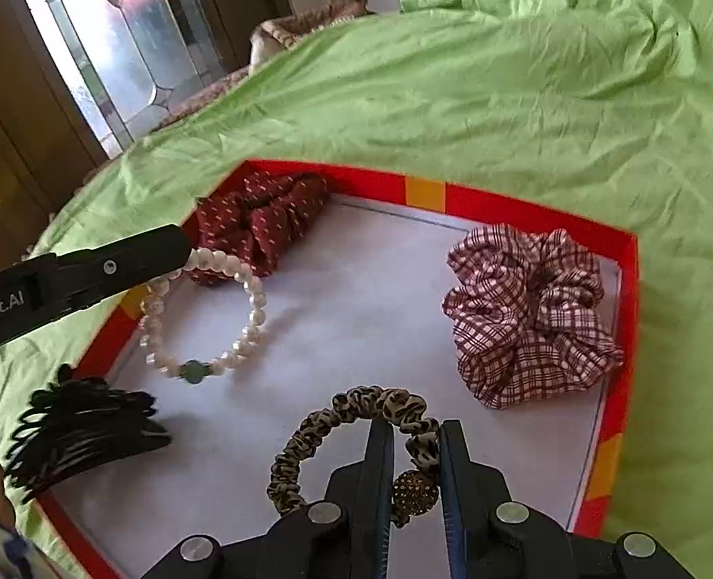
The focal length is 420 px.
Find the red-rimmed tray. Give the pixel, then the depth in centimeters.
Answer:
[628,291], 17.0 centimeters

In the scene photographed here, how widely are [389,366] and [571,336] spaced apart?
84 mm

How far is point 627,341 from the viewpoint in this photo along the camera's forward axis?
151 millimetres

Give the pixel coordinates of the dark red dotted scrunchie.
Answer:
(262, 220)

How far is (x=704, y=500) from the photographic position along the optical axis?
0.113 meters

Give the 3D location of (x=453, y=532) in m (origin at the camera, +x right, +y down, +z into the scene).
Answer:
(0.020, 0.052, 0.076)

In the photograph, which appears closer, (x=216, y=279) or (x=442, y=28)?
(x=216, y=279)

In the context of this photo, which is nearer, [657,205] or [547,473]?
[547,473]

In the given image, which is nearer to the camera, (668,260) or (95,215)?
(668,260)

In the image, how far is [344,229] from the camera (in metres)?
0.255

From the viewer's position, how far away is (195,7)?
766 millimetres

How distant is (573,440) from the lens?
0.149 metres

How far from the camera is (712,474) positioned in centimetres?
11.8

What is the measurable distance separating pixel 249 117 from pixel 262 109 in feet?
0.052

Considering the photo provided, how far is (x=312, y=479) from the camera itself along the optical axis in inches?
6.49

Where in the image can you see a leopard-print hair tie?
(343,433)

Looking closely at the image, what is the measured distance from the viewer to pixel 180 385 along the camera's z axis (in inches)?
8.29

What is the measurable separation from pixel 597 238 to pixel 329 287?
0.149 metres

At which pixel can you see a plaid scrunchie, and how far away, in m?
(530, 311), 0.162 m

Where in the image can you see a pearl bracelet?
[208, 318]

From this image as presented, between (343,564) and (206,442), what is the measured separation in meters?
0.141

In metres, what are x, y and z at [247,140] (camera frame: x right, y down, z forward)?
(-0.111, -0.148, 0.387)
